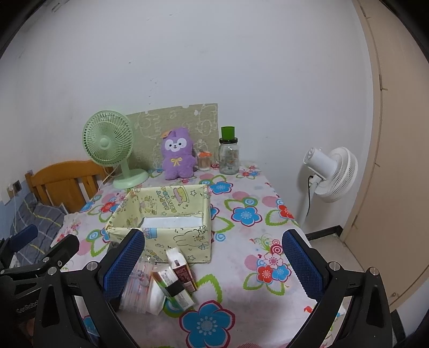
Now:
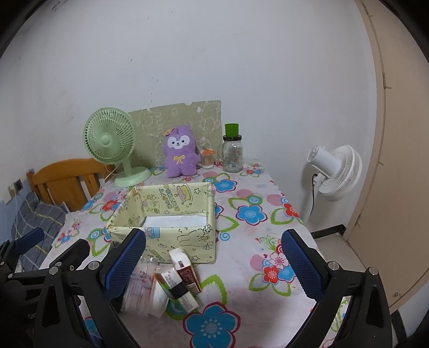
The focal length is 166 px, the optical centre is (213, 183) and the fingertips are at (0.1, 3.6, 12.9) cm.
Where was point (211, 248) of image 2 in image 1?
[206, 248]
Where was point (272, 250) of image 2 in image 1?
[266, 251]
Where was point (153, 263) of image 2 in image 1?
[150, 262]
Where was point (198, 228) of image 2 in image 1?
[193, 228]
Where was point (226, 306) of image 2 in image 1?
[221, 304]
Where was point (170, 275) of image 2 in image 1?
[167, 274]
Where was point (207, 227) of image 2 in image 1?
[202, 228]
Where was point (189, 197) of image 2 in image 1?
[186, 199]
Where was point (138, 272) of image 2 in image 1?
[136, 271]
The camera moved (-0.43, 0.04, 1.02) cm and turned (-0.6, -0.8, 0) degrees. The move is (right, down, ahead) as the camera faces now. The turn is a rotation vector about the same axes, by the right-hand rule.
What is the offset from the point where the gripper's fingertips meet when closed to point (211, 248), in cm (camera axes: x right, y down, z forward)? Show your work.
In image 1: (206, 248)
Lens distortion: small
With the camera's turn undone = (206, 248) rotated by (0.6, 0.8, 0) degrees = (208, 246)
Parallax in x = 208 − 211 = -3 px, too small to triangulate
Estimated depth ≈ 26.7 cm
Right of the camera ≈ -0.4 cm
Down from the camera ≈ 11.2 cm
Offset = (right, down, depth) − fingertips = (-0.4, 11.2, 26.7) − (0.1, 3.6, 12.9) = (-0.5, 7.6, 13.8) cm
Between the fingers? no
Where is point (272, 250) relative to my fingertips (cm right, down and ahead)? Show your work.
In image 1: (266, 251)
Lens distortion: too large to triangulate
Estimated depth ≈ 30.2 cm
Right of the camera ≈ 12.1 cm
Down from the camera ≈ 13.8 cm
Offset = (right, down, depth) − fingertips = (12.1, 13.8, 30.2) − (0.1, 3.6, 12.9) = (12.0, 10.2, 17.3) cm
Between the fingers? no
